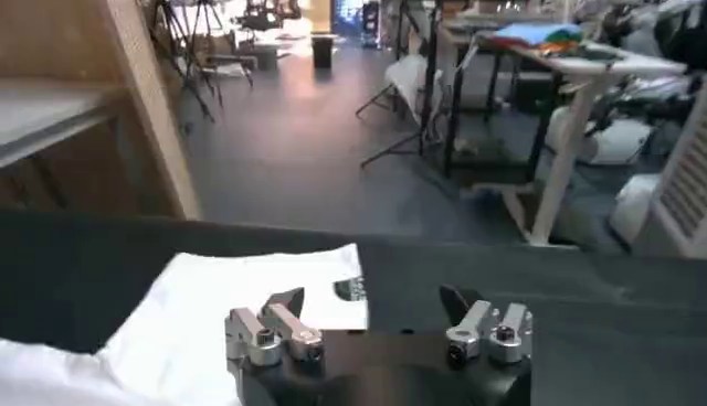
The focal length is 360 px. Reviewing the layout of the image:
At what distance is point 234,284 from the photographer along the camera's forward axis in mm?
322

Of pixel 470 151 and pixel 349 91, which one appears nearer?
pixel 470 151

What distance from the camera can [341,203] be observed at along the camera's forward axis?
82.46 inches

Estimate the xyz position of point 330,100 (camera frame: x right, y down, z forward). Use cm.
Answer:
(-27.0, -113.6, 382.9)

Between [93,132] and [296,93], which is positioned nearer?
[93,132]

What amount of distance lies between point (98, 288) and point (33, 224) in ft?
0.56

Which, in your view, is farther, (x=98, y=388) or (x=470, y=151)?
(x=470, y=151)

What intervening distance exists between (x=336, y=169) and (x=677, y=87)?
69.28 inches

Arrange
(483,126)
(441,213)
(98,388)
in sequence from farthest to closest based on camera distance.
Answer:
(483,126), (441,213), (98,388)

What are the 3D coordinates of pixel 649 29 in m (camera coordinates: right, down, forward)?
(1.666, -1.016, 2.025)

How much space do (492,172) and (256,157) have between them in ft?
5.41

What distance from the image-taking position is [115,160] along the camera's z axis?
1016 millimetres

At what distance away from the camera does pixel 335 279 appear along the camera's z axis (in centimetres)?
32.7

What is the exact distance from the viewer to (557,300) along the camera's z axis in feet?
0.99

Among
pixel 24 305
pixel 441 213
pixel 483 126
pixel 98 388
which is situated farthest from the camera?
pixel 483 126

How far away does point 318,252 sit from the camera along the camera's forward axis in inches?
14.20

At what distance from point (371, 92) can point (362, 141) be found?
148.3 cm

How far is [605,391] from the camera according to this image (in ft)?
0.78

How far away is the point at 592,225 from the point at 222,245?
82.38 inches

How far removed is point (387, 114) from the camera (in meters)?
3.44

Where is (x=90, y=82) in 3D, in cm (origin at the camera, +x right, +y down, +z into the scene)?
(-75.3, -35.5, 100.5)

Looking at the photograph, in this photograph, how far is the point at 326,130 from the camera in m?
3.07

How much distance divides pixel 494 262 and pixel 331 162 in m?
2.27
